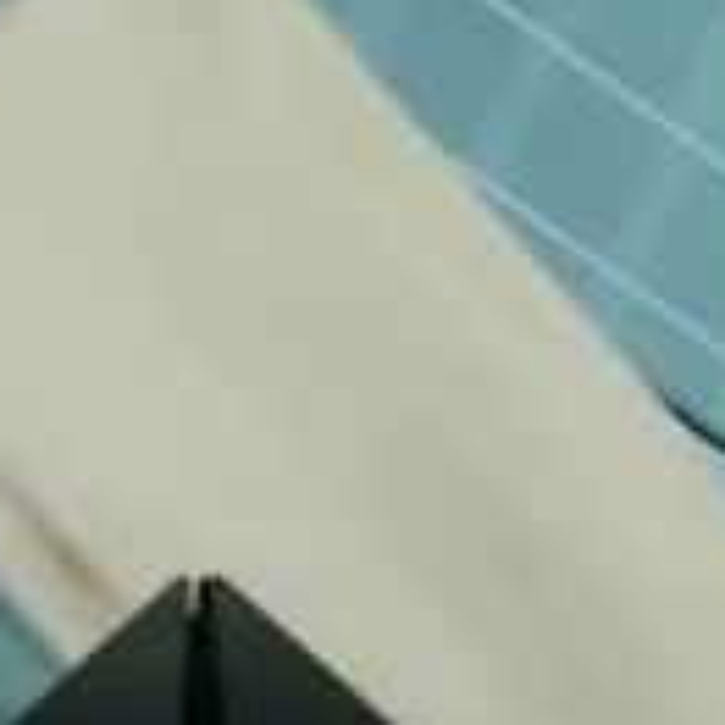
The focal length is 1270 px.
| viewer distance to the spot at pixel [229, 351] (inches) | 17.3 |
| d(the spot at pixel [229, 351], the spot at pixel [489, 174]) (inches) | 4.6 |
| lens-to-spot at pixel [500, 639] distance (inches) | 18.3 |
